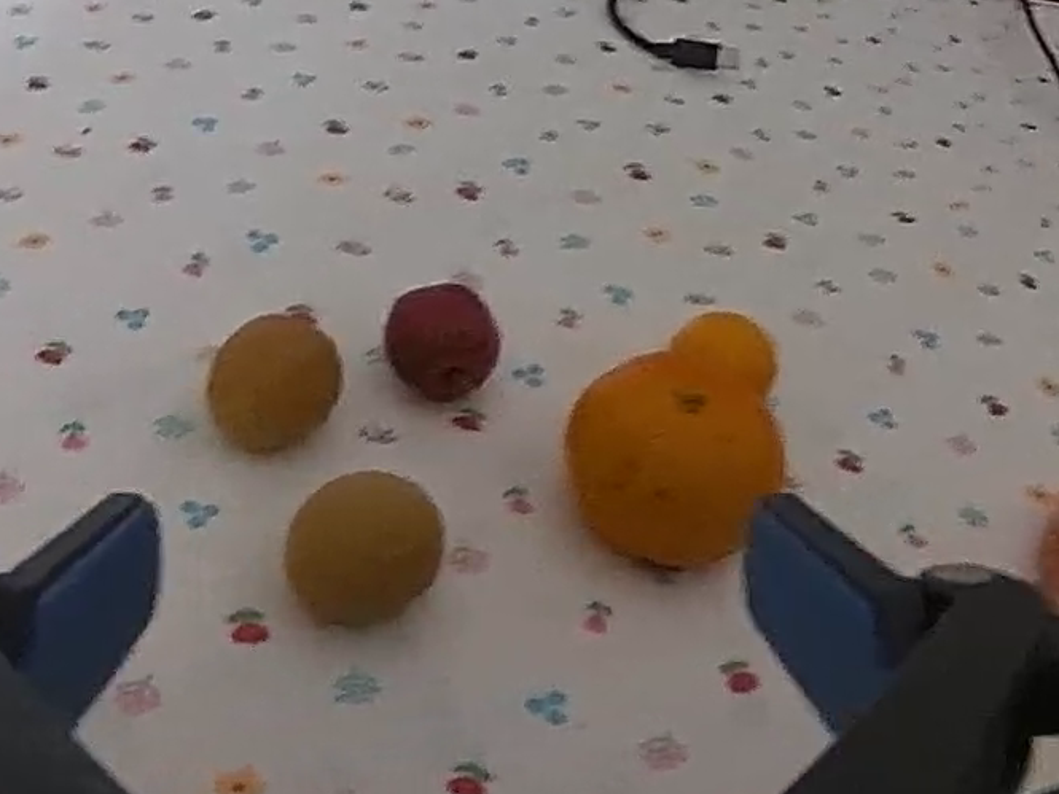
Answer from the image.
Input: Looking at the picture, what's the actual width of the kiwi, in millimetres? Tell me briefly.
Output: 29 mm or so.
Input: How broad is the big orange, in millimetres? Tell me briefly.
Output: 41 mm, roughly.
Input: Give your best guess for how wide the dark red fruit is. (Unit: millimetres) Tell me briefly.
Output: The dark red fruit: about 24 mm.
Input: I want to know how far the dark red fruit is from the camera. (Unit: millimetres) Tell me briefly.
Output: It's 242 mm away.
Input: How far off is the big orange from whoever took this picture, in millimetres? Tell me briefly.
Output: Close to 209 mm.
Input: how far is the dark red fruit at pixel [443, 341] from the table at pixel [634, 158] in real life
(Unit: millimetres) Tell me briefly.
Output: Around 132 mm, point to point.
Input: how far away is the big orange at pixel [674, 444] from the kiwi at pixel [363, 548]
(Unit: millimetres) Tell me briefly.
Output: Somewhere around 59 mm.
